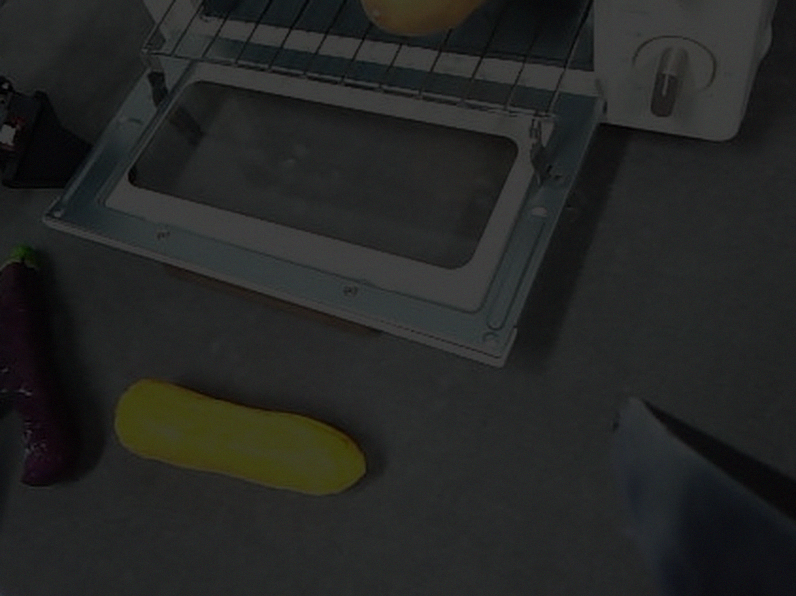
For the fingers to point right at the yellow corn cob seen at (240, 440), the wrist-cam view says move down.
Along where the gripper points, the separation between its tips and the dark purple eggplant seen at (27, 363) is 299 mm.
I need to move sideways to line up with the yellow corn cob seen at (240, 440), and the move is 38 mm left.
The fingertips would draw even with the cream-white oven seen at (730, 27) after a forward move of 271 mm.
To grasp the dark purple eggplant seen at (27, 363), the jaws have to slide left.
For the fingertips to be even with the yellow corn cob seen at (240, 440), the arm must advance 236 mm.
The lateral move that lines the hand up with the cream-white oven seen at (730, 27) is 182 mm right.
